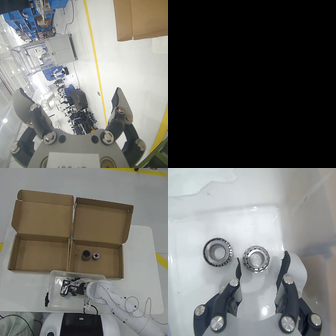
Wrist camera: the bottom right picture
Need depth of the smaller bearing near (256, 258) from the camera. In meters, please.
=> Approx. 0.132 meters.
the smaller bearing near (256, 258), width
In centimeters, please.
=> Approx. 3.6 centimeters.
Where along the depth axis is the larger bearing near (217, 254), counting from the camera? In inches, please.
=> Approx. 5.0 inches.
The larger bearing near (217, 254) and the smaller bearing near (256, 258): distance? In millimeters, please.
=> Approx. 53 millimeters.
